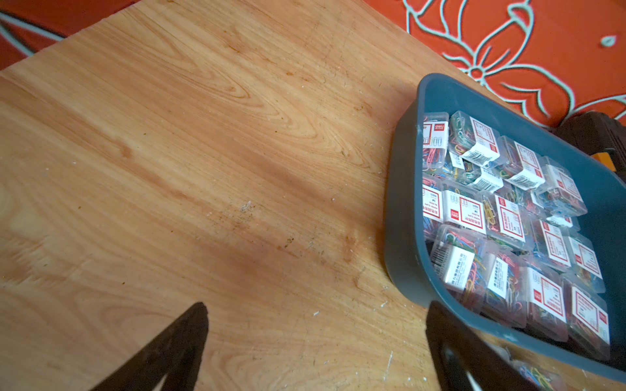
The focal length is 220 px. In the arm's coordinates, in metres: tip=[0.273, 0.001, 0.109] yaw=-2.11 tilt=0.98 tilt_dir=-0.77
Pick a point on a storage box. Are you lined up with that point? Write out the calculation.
Storage box: at (403, 209)
Going straight down, the gripper lands at: (277, 311)
Gap right in the image: about 0.095 m
Gap up in the image: about 0.074 m
Image right, in the arm's axes = (cos(yaw), sin(yaw)) = (cos(-2.11), sin(-2.11)) = (-0.513, -0.858)
Image up, in the arm's axes = (-sin(yaw), cos(yaw)) = (0.858, -0.513)
Move = gap right * image right + gap up * image up = 0.095 * (-0.513, -0.858) + 0.074 * (0.858, -0.513) = (0.015, -0.119) m
New position = tip + move = (0.273, 0.001) + (0.015, -0.119) = (0.288, -0.118) m
Distance to move = sqrt(0.015^2 + (-0.119)^2) = 0.120 m
Lined up (within 0.02 m)? 0.120 >= 0.02, so no
